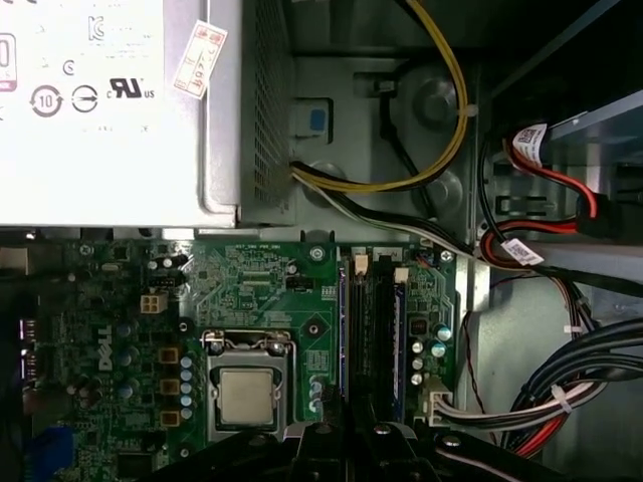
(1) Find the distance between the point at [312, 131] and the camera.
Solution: Around 0.232 m.
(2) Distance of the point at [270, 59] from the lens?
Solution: Around 0.126 m.
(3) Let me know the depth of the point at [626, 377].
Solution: Around 0.164 m.
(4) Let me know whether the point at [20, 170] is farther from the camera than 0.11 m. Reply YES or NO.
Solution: NO.
